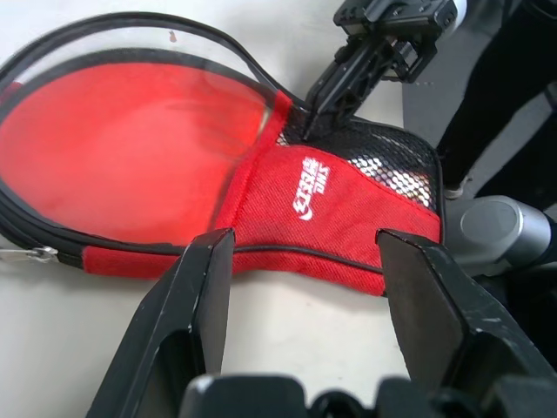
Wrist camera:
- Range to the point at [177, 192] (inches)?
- 7.2 inches
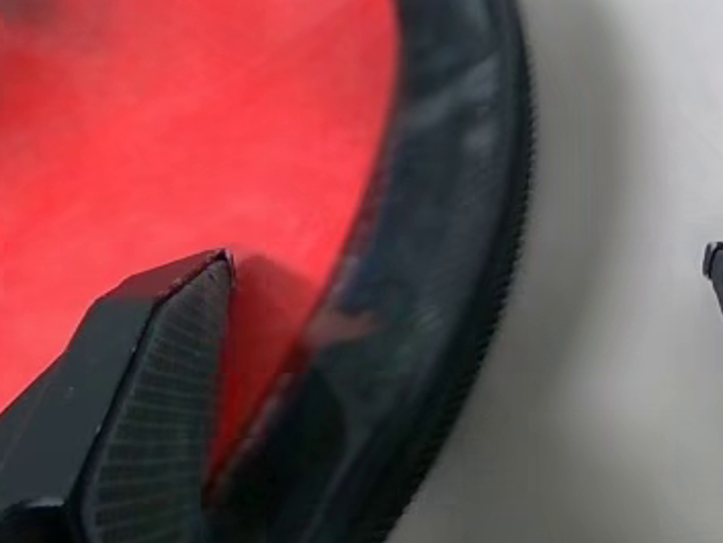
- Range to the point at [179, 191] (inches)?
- 4.7 inches
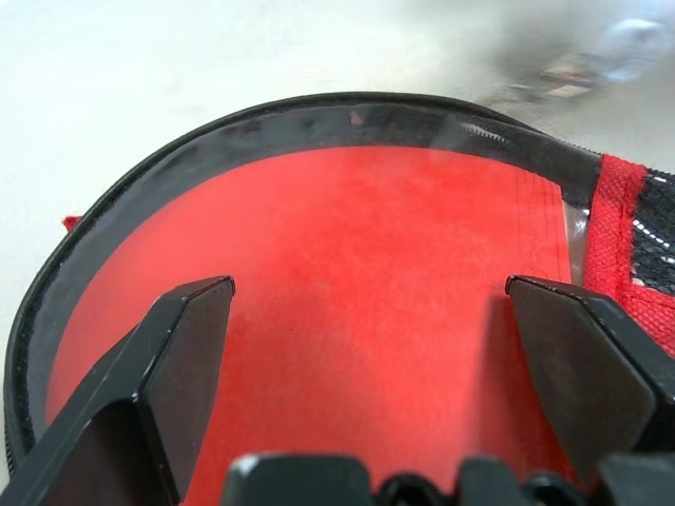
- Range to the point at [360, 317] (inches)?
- 4.3 inches
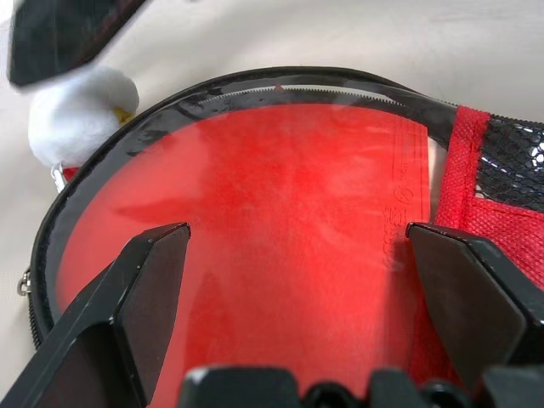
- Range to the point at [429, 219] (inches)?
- 4.4 inches
